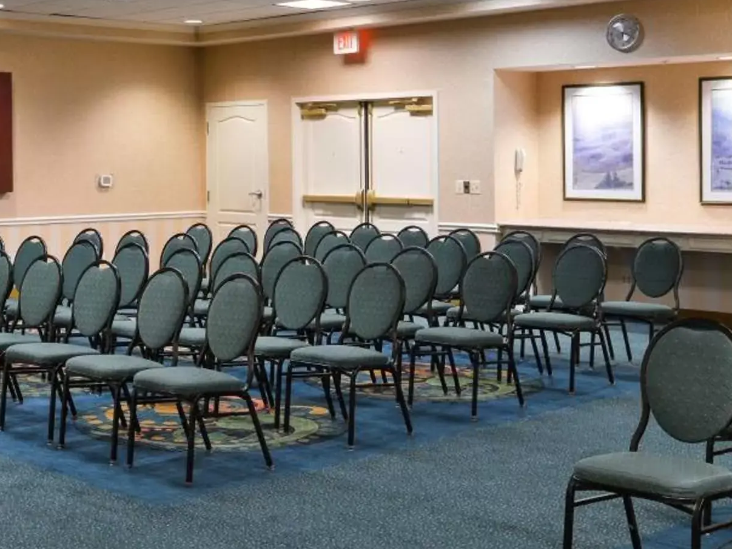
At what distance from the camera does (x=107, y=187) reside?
16.4 metres

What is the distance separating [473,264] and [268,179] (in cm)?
792

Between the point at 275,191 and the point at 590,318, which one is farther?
the point at 275,191

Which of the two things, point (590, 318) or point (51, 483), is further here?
point (590, 318)

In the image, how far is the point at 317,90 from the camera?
1632cm

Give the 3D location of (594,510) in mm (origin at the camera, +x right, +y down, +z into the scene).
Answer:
(1010, 1056, 6233)

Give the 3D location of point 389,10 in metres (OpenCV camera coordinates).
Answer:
(0.21, -2.81, 15.07)

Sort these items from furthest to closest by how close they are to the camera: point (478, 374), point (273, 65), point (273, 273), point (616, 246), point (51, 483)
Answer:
point (273, 65)
point (616, 246)
point (273, 273)
point (478, 374)
point (51, 483)

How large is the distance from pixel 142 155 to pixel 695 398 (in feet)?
40.9

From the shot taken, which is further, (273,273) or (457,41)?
(457,41)

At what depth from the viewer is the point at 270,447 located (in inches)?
299

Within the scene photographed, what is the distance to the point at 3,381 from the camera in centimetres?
811

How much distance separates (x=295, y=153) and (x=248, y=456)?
31.5ft

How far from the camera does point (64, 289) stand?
32.3 ft

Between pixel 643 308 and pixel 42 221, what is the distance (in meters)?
7.64

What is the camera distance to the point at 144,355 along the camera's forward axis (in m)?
8.33

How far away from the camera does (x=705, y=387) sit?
5.22m

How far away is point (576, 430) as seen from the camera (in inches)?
321

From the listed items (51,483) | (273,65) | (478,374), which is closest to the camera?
(51,483)

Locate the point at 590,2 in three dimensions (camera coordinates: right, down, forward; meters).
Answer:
(2.09, -2.56, 13.71)

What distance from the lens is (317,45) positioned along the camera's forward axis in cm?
1630

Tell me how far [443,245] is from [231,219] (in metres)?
6.72

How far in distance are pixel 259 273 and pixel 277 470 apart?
2538 millimetres
